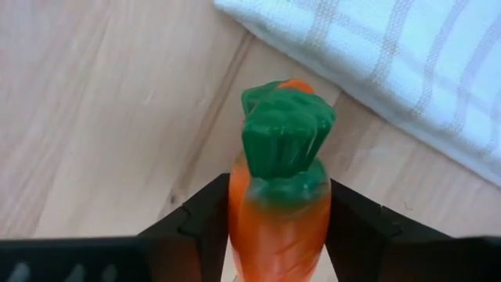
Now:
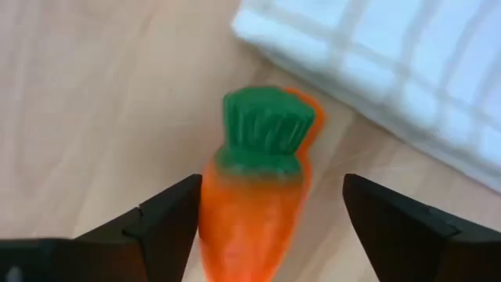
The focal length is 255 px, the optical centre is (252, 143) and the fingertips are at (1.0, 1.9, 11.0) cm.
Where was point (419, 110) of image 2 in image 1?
[405, 89]
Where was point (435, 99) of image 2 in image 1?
[421, 76]
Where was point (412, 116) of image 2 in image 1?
[398, 94]
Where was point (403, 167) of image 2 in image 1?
[388, 148]
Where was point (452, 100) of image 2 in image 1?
[437, 78]
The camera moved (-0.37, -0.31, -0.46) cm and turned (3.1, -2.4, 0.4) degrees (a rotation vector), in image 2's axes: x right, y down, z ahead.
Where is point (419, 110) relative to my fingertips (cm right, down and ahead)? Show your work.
Same point in image 1: (405, 89)
Lens distortion: small, but the shift is too small to rely on once the turn is undone
Depth by eye ≈ 9.1 cm
Right of the camera = (x - centre x) * depth / focal length = (419 - 252) * 9.1 / 255 = 6.0 cm
Down from the camera = (y - centre y) * depth / focal length = (110 - 143) * 9.1 / 255 = -1.2 cm
From the fingertips = (right, down, depth) - fingertips = (6.0, -1.2, 9.1) - (1.0, 1.9, 11.0) = (5.0, -3.1, -1.9) cm
Between the fingers? no
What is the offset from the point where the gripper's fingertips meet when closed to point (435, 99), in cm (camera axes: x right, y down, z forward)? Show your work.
Same point in image 1: (421, 76)
Lens distortion: small
With the camera's turn undone = (421, 76) rotated by (-3.1, 2.4, -0.4) degrees = (434, 88)
Parallax in y = 88 - 99 = -11 px
Pixels from centre = 88 - 143 = -55 px
Depth = (focal length * move down - pixels from centre * move ahead) / parallax = (255 * (-0.31) - (-55) * (-0.46)) / (-11) = (-79.05 - 25.3) / (-11) = -104.35 / (-11) = 9.5 cm
Right of the camera = (x - centre x) * depth / focal length = (435 - 252) * 9.5 / 255 = 6.8 cm
Down from the camera = (y - centre y) * depth / focal length = (99 - 143) * 9.5 / 255 = -1.6 cm
From the fingertips = (right, down, depth) - fingertips = (6.8, -1.6, 9.5) - (1.0, 1.9, 11.0) = (5.8, -3.5, -1.5) cm
Between the fingers? no
